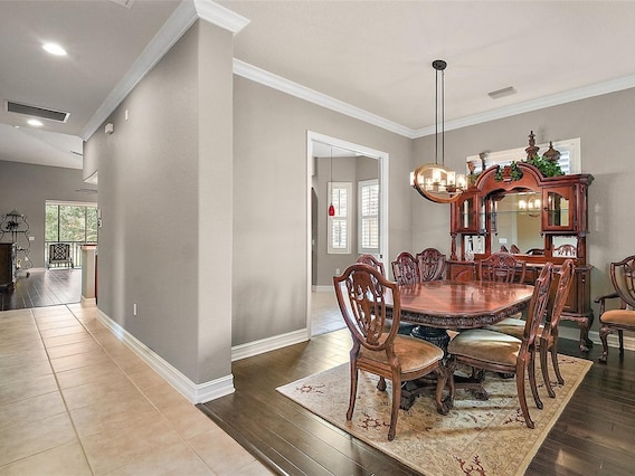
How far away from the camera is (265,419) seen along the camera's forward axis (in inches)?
91.3

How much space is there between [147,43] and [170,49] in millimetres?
282

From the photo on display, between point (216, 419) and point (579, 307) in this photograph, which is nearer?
point (216, 419)

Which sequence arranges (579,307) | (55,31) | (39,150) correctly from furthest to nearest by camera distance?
(39,150) > (579,307) > (55,31)

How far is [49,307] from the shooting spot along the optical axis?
5.78 metres

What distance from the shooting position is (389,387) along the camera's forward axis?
9.14 ft

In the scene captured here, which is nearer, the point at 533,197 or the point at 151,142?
the point at 151,142

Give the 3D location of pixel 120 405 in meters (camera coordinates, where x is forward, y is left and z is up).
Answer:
(2.58, 1.42, -1.20)

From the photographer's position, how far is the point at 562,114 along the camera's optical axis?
4.14 metres

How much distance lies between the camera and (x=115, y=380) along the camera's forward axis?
3.01 m

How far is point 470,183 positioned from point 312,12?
121 inches

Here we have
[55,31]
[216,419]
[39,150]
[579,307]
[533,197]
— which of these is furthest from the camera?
[39,150]

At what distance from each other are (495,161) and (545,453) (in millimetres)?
3887

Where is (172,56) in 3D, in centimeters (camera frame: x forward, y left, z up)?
(294, 119, 150)

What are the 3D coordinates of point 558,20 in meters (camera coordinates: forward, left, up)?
(2.70, -1.90, 1.72)

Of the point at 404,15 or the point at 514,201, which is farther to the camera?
the point at 514,201

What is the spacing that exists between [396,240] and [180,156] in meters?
3.50

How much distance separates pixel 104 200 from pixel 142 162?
5.75 ft

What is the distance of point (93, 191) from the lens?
11.3 metres

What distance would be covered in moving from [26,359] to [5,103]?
3.17 meters

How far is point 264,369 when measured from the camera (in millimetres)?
3193

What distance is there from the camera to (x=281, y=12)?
8.75 feet

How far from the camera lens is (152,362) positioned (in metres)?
3.25
